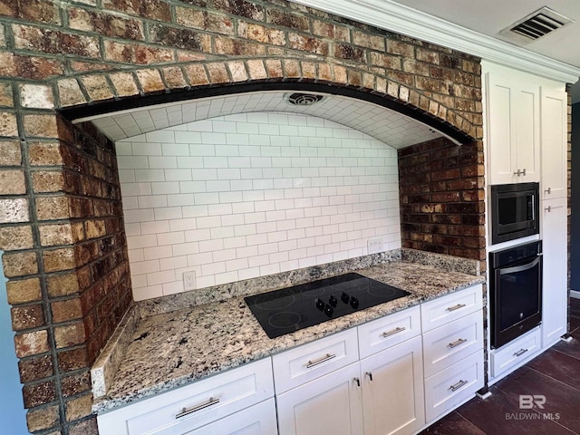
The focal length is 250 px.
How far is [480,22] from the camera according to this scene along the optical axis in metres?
1.46

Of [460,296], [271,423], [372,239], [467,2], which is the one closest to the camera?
[271,423]

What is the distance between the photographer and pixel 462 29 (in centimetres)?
151

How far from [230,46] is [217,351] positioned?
4.10ft

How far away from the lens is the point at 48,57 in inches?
31.2

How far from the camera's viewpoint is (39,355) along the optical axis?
0.79 m

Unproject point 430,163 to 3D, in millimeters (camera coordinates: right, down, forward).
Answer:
(1105, -426, 1993)

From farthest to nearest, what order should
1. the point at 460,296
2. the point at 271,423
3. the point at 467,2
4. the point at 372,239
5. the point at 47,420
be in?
the point at 372,239 → the point at 460,296 → the point at 467,2 → the point at 271,423 → the point at 47,420

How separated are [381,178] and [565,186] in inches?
65.0

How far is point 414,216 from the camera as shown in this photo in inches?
85.7

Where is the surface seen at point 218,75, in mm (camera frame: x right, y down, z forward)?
(-281, -559, 996)

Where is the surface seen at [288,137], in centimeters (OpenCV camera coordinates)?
(-1, -58, 182)

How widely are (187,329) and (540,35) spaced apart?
9.08 feet

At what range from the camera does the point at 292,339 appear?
112 centimetres

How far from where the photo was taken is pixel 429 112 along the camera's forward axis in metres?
1.48

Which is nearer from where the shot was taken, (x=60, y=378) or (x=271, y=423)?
(x=60, y=378)

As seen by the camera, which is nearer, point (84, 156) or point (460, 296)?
point (84, 156)

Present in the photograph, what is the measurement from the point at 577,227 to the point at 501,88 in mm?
2708

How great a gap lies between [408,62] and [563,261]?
236 cm

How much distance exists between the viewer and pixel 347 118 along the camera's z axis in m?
1.89

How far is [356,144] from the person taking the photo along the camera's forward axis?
6.86 feet

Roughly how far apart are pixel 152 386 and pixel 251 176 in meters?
1.22

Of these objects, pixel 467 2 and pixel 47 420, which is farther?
pixel 467 2
